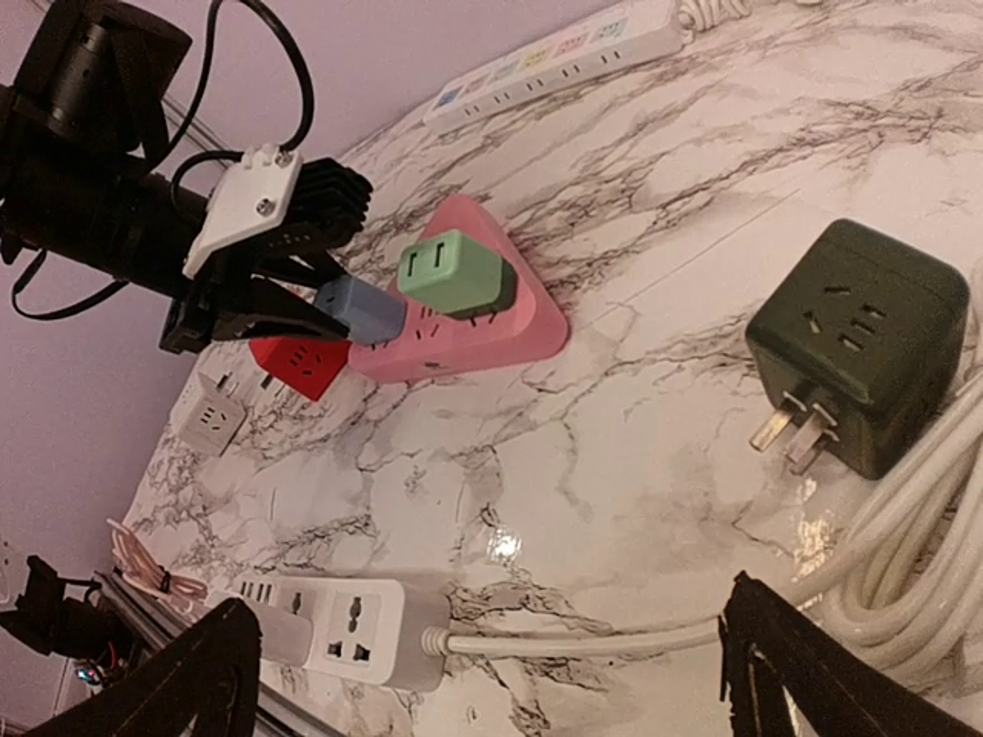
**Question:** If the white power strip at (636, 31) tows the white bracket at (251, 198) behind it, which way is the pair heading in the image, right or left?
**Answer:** Right.

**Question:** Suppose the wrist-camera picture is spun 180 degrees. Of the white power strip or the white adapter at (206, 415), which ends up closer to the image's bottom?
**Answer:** The white power strip.

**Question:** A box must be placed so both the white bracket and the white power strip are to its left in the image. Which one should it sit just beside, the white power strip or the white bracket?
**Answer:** The white power strip.

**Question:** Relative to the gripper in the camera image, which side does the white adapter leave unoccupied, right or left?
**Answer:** Right.

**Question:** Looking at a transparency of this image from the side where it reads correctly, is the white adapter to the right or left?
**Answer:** Left.

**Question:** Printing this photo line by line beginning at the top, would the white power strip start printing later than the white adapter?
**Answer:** No.

